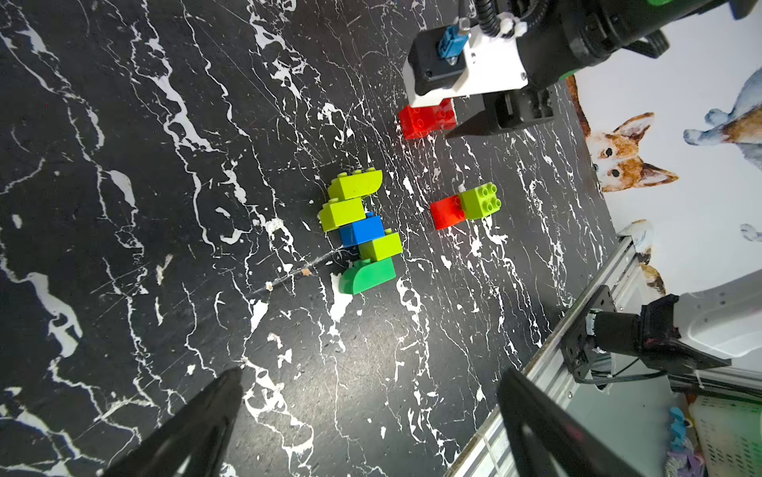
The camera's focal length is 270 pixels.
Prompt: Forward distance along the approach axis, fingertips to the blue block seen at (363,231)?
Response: 15.2 cm

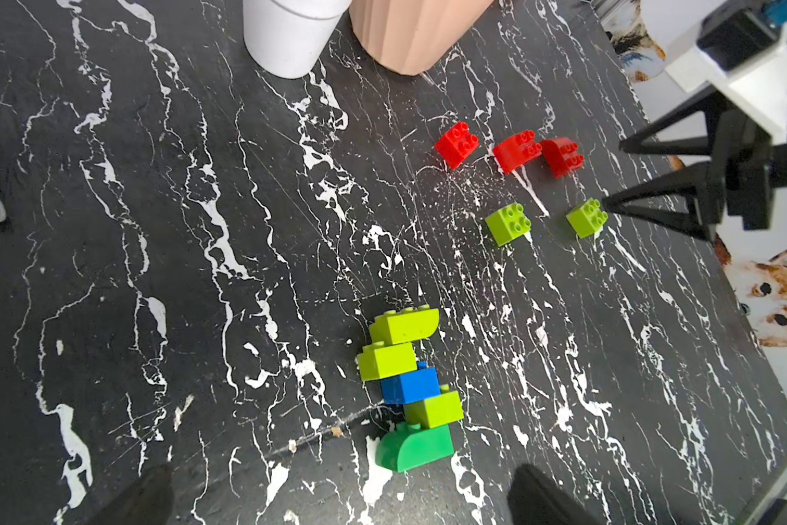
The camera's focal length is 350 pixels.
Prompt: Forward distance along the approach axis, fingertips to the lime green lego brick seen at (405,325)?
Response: 15.4 cm

